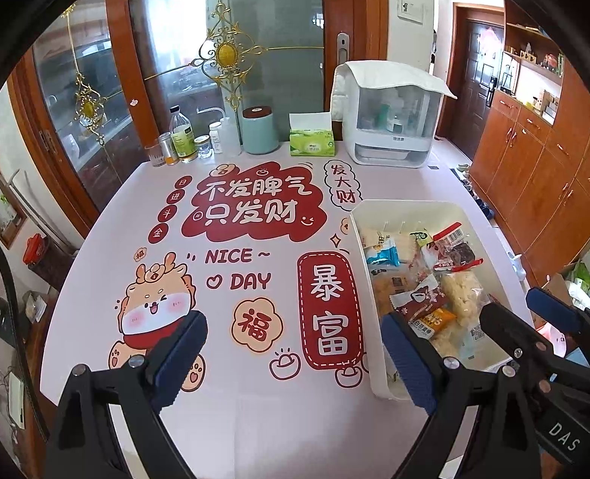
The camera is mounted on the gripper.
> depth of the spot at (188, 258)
roughly 0.425 m
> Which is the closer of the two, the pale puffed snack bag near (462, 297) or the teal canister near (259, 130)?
the pale puffed snack bag
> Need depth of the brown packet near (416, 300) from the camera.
roughly 0.282 m
